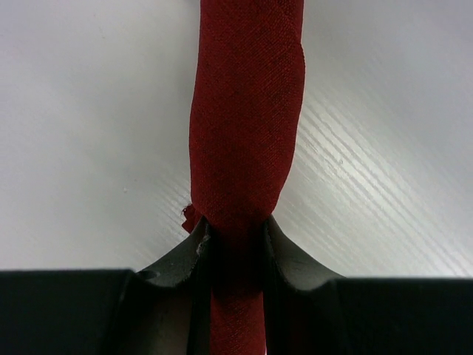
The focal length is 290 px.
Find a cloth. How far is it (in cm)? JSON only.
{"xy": [247, 103], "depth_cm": 11.3}
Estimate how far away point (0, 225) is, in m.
0.16
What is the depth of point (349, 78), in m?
0.14
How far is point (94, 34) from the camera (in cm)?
14.0
